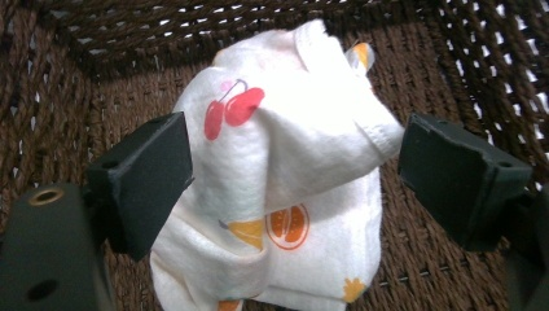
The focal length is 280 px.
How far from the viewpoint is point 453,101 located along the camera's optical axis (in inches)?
7.43

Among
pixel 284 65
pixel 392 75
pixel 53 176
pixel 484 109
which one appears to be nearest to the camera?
pixel 284 65

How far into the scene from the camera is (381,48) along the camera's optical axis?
0.659 feet

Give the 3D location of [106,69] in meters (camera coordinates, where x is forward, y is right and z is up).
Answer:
(0.196, -0.117, 0.060)

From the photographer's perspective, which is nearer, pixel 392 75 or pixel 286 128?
pixel 286 128

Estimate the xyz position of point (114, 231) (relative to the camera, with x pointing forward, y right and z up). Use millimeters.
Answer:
(71, -40, -19)

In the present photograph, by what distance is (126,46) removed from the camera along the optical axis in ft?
0.620

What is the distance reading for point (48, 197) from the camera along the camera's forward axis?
0.218 feet

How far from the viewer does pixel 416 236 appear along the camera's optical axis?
163mm

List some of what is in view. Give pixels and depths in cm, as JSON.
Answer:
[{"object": "cloth", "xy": [285, 195], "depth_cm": 11.8}]

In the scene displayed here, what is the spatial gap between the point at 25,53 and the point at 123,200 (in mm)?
122

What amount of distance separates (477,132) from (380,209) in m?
0.087

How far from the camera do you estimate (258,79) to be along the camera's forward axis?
0.110 m

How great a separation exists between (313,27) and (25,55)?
0.138m

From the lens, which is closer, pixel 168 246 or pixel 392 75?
pixel 168 246

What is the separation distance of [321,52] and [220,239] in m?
0.086

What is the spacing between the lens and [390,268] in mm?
159

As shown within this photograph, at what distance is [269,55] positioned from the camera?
0.116 m
